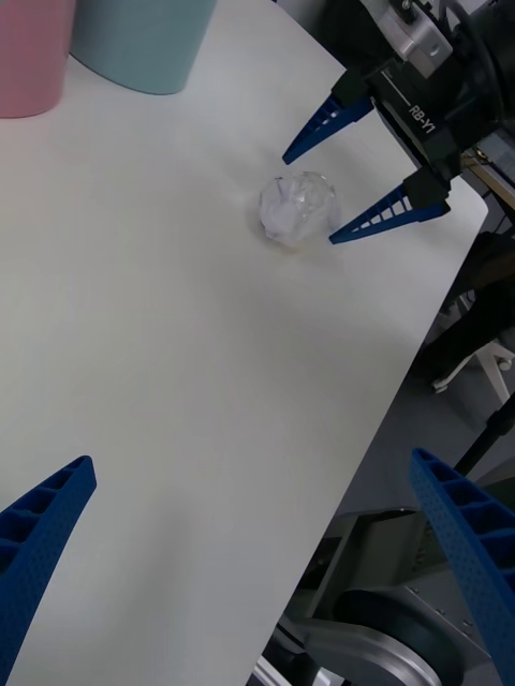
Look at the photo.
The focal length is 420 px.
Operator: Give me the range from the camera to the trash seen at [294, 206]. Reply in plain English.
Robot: Around 378 millimeters.
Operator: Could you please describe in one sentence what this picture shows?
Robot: A robot gripper with blue fingers reaches toward a crumpled piece of clear plastic on a white table, with a pink container and a teal one nearby and another pair of blue gripper fingers at the photo's lower edges.
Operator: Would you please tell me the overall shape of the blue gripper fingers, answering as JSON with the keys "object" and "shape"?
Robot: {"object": "blue gripper fingers", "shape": "tapered wedge"}
